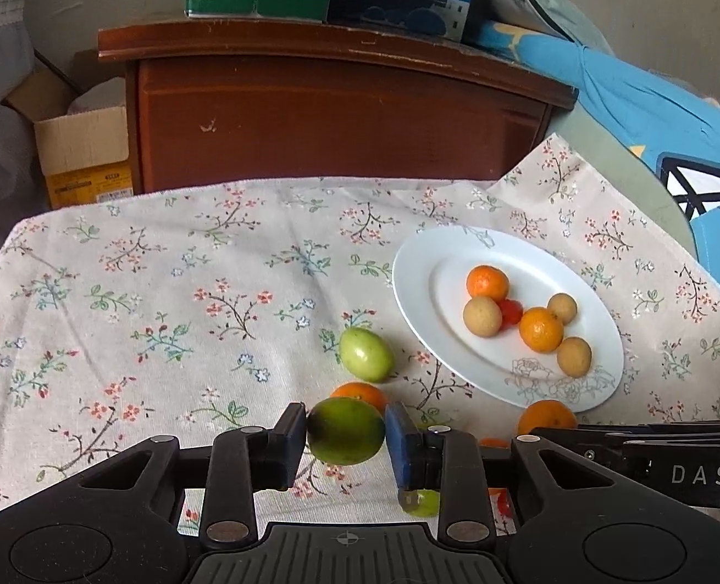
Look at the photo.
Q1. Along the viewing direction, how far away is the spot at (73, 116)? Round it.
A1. Estimated at 0.36 m.

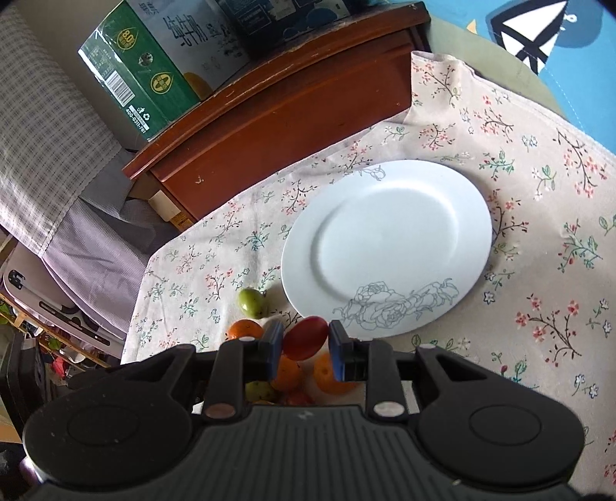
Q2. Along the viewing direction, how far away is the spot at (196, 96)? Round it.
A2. Estimated at 0.31 m.

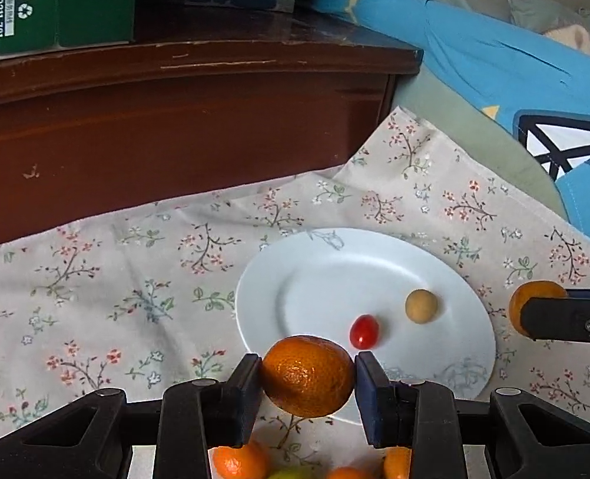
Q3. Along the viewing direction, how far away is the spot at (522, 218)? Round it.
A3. Estimated at 0.37 m.

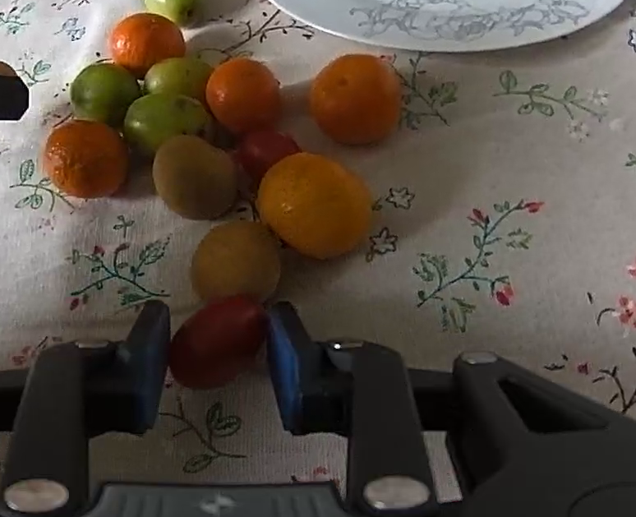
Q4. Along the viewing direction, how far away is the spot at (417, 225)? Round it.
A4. Estimated at 0.20 m.

